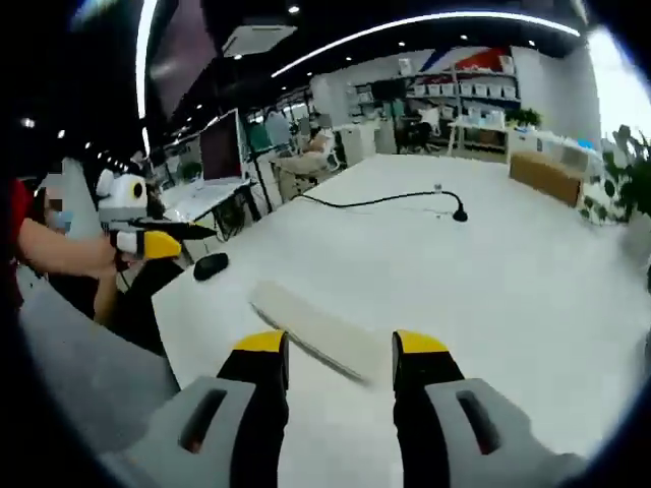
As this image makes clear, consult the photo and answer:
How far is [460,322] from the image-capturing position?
24.3cm

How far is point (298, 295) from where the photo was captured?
34.7 cm

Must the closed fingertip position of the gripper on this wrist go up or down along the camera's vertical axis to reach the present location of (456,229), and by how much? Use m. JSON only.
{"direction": "up", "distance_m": 0.074}

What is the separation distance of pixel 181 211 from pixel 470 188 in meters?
0.938

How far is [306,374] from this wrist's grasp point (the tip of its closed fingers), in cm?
15.8

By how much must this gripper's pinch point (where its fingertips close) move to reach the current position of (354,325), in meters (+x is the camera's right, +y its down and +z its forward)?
(0.014, 0.066, 0.151)

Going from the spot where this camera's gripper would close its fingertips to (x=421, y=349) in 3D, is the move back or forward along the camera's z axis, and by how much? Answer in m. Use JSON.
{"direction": "back", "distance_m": 0.046}

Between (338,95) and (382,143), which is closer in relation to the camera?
(382,143)

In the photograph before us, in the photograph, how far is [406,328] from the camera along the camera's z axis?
0.848ft

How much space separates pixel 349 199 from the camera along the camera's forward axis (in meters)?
0.640

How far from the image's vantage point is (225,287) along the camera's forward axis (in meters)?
0.398

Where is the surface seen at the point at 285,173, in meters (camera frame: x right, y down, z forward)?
(-0.569, -0.723, 2.294)

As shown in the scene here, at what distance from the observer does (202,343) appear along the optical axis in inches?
10.88

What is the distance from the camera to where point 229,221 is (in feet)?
7.771

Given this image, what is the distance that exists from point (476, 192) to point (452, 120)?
518.5 centimetres

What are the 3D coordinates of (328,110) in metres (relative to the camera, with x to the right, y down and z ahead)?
(-0.240, -3.762, 5.558)

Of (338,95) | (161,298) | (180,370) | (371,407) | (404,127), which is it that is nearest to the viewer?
(371,407)

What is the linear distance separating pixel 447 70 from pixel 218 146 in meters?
5.796

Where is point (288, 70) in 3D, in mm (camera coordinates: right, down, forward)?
(-1299, -4546, 4446)

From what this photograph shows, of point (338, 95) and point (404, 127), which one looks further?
point (338, 95)

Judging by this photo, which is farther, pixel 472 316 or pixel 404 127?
pixel 404 127

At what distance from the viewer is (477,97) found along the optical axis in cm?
341.1

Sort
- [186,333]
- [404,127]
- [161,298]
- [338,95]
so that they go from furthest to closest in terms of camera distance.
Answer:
[338,95] → [404,127] → [161,298] → [186,333]

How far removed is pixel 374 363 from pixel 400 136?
15.496ft

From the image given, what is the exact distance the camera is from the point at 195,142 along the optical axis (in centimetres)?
399.5

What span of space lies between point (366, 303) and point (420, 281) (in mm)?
96

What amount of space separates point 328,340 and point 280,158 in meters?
2.412
